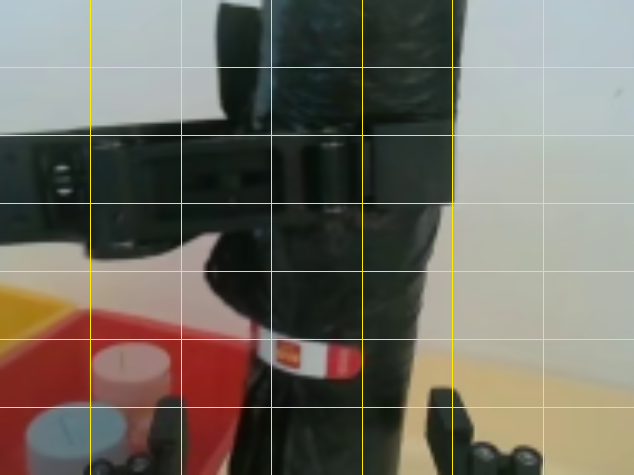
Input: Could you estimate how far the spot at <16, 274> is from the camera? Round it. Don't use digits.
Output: Fifty-six centimetres.
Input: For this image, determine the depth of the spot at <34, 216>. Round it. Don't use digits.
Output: Thirteen centimetres.
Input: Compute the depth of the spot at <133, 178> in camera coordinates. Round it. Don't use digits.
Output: Eleven centimetres.
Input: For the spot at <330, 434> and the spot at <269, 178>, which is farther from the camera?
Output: The spot at <330, 434>.
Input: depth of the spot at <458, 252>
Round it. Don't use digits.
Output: Forty-seven centimetres.
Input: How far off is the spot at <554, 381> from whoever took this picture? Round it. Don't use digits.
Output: Forty-three centimetres.
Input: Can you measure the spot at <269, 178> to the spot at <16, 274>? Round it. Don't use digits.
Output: Fifty-three centimetres.
